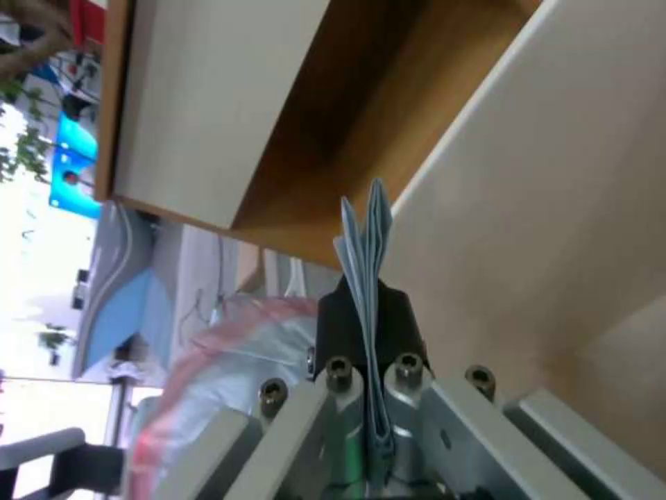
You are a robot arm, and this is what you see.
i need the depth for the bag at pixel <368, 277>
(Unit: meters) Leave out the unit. 0.121
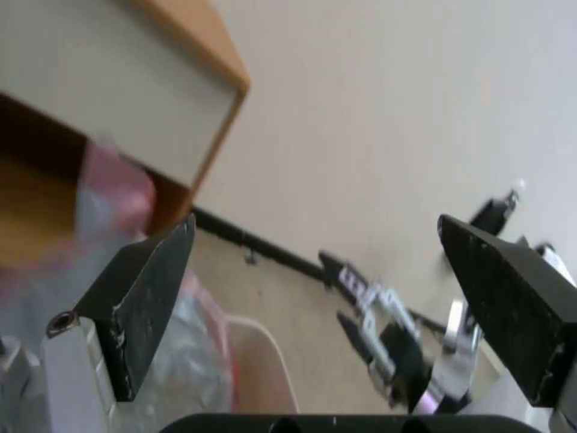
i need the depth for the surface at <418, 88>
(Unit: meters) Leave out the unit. 0.981
